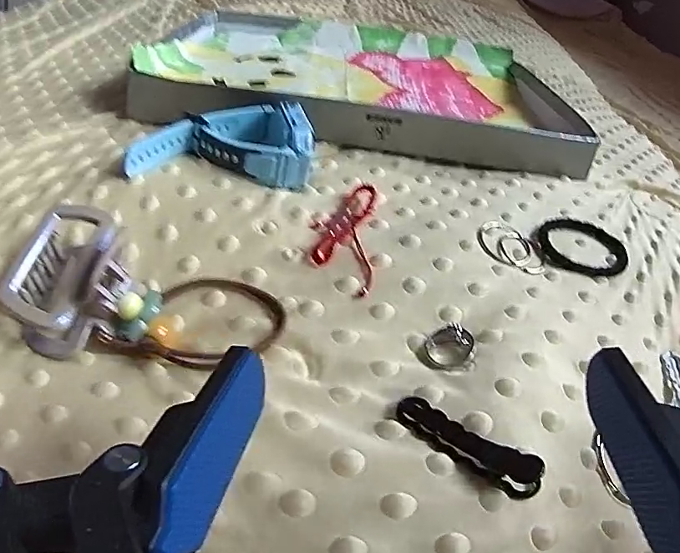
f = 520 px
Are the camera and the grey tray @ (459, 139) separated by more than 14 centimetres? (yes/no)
Yes.
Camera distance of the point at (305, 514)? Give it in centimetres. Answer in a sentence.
I'd say 14.6 centimetres.
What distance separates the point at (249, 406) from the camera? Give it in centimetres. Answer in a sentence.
Its depth is about 10.4 centimetres.
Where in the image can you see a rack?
I can't spot any rack.
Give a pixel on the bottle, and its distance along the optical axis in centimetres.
This image doesn't seem to have a bottle in it.
